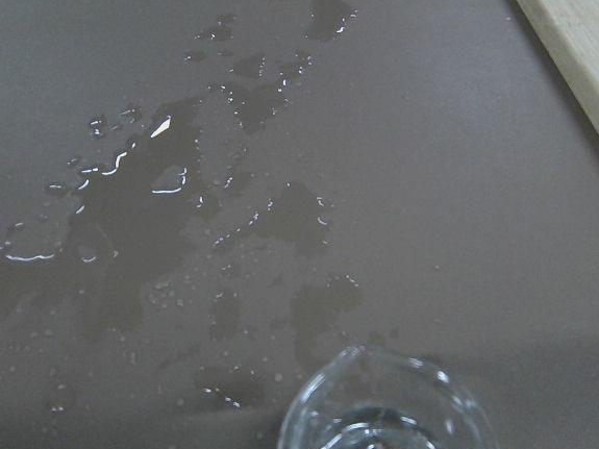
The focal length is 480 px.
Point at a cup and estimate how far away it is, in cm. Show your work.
Location: (380, 406)
Edge pixels: (291, 405), (477, 405)
Apparent size = 477 - 291 = 186 px
Physical size ~ 6.9 cm
Depth = focal length * physical size / apparent size = 480 * 6.9 / 186 = 17.8 cm
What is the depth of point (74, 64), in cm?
29.9
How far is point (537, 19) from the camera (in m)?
0.315
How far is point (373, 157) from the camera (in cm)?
25.4
